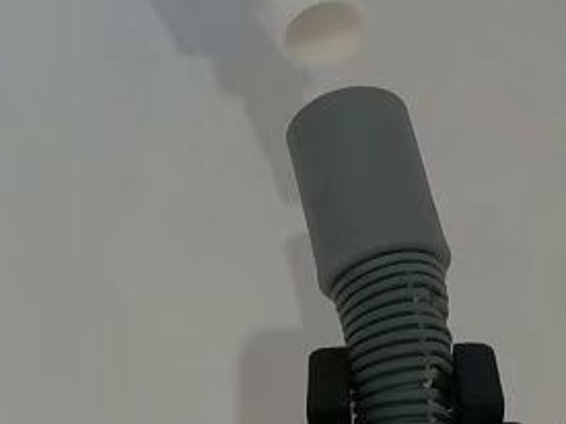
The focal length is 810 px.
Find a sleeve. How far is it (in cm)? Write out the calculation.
Position in the image: (365, 190)
Edge pixels: (303, 203), (425, 173)
Size in the image = √((425 - 303)² + (203 - 173)²) = 126 px
Physical size ≈ 2.6 cm
Depth = focal length · physical size / size in the image = 810 · 2.6 / 126 = 16.7 cm
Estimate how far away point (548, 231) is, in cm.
37.2
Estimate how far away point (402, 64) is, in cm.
41.2
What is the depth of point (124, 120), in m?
0.335
